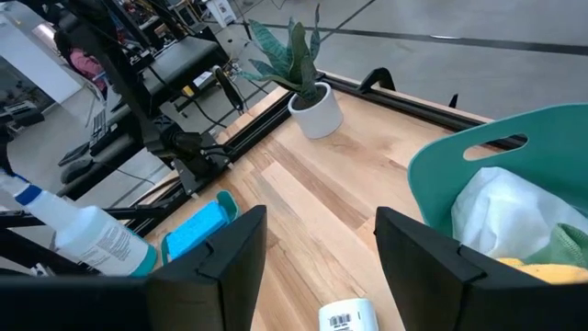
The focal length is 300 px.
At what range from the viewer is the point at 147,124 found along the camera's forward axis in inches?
23.52

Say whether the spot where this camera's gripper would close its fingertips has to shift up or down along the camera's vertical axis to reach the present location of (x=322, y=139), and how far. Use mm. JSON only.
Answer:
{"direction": "up", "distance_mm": 77}

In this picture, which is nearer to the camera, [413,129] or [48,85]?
[413,129]

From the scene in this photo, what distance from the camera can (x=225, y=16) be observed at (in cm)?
556.0

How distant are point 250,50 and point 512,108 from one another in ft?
11.368

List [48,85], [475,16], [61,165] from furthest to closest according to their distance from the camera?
1. [48,85]
2. [475,16]
3. [61,165]

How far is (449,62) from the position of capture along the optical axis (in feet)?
6.722

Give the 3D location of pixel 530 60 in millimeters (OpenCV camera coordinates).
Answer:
(1376, -623, 1725)

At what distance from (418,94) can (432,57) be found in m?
0.434

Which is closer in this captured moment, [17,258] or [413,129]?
[413,129]

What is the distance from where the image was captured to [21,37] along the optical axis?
4502 mm

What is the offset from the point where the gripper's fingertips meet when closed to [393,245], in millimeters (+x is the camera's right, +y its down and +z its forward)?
(19, 5, -20)

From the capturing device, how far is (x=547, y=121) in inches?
11.39

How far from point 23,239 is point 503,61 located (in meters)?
2.340

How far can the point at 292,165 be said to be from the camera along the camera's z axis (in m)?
0.612

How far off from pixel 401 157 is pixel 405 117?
0.102 metres

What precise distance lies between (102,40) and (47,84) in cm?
572.8

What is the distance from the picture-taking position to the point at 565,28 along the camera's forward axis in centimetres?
176.7

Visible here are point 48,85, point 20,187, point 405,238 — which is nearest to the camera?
point 405,238

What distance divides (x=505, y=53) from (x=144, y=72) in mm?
2071

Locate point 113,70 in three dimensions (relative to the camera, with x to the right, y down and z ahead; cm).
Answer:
(-32.2, -17.3, 52.9)

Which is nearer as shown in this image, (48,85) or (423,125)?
(423,125)

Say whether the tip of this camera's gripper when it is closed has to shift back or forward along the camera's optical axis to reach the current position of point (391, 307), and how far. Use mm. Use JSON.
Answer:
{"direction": "forward", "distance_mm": 237}

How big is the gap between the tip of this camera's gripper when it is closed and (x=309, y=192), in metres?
0.429

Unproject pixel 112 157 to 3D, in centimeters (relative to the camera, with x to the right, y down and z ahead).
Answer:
(-62.4, -3.3, 102.1)

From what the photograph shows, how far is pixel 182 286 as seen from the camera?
0.044 m

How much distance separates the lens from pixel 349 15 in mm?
3473
